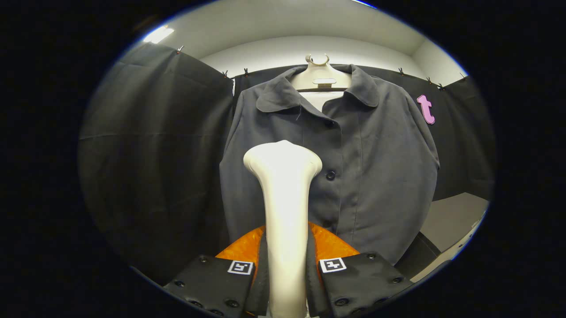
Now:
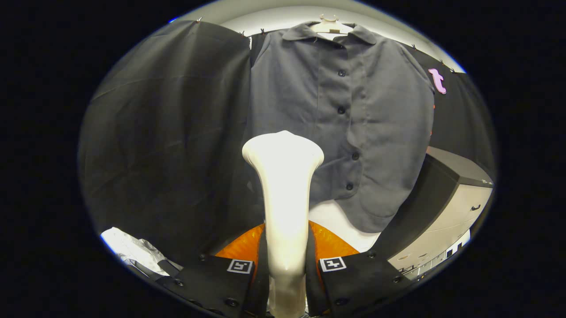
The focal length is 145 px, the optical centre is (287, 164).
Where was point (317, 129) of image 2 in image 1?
hidden
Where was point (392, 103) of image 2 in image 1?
[392, 198]
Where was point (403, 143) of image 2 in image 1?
[396, 235]
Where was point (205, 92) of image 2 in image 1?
[185, 153]
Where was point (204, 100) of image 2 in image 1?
[185, 164]
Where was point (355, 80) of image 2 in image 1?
[350, 177]
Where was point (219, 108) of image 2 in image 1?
[201, 171]
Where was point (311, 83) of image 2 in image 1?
hidden
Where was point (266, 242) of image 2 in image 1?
on the gripper
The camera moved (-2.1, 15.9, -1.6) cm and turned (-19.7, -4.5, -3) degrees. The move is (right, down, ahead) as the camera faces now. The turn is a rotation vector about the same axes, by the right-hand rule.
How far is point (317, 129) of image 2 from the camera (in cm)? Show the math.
Match in image 1: hidden, so can't triangulate
Estimated depth ≈ 29.2 cm
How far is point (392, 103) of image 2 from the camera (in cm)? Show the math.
Match in image 1: (392, 198)
Lens distortion: too large to triangulate
Estimated depth ≈ 22.0 cm
